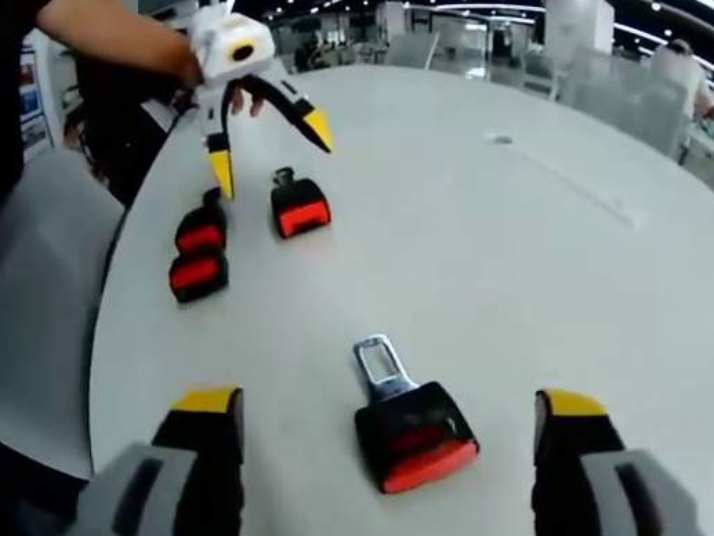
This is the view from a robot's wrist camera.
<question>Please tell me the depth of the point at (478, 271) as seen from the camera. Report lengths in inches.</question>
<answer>8.3 in</answer>
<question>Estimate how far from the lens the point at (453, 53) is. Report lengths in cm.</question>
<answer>453.3 cm</answer>
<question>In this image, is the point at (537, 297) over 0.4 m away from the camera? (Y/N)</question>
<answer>N</answer>
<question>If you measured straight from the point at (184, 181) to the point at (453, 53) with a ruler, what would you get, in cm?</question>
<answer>631.3 cm</answer>
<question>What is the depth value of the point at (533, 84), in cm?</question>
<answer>217.0 cm</answer>
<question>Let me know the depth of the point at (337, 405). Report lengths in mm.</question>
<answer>152 mm</answer>
